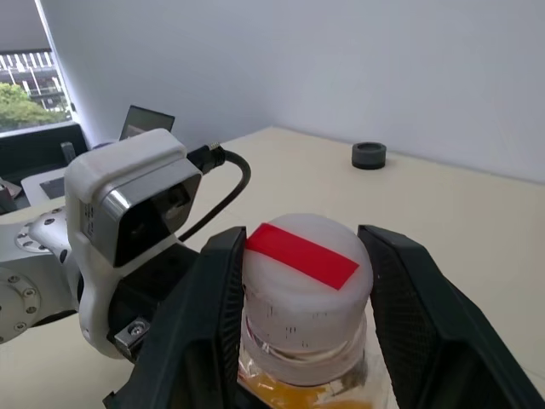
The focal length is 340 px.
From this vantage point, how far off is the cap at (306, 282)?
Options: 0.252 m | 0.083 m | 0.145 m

0.083 m

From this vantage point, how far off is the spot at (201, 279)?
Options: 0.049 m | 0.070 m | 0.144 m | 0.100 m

0.070 m

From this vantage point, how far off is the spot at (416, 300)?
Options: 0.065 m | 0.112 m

0.065 m

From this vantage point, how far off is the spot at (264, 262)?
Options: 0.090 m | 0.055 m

0.090 m

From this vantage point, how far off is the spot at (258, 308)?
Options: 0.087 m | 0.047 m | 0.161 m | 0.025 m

0.087 m

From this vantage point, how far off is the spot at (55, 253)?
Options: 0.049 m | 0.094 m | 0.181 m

0.181 m

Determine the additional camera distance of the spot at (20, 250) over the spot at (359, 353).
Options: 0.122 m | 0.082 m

0.082 m

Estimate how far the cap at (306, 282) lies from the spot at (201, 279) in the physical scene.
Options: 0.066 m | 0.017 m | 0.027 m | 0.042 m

0.027 m

